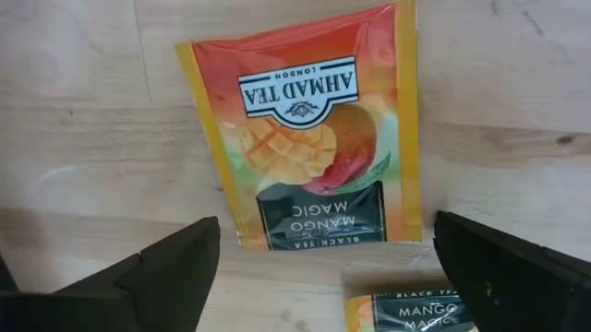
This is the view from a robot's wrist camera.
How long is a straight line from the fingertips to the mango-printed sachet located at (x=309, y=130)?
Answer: Roughly 4.0 cm.
